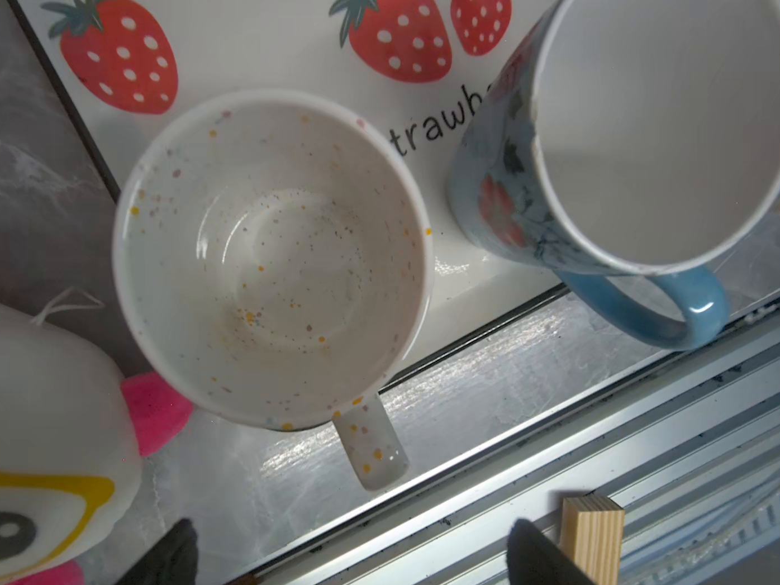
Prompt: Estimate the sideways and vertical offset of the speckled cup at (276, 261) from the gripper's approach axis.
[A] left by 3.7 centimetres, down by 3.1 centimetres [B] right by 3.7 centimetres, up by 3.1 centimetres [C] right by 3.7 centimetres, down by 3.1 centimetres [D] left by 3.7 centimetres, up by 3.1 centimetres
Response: D

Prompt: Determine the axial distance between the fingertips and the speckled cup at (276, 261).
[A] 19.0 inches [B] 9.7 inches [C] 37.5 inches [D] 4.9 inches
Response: D

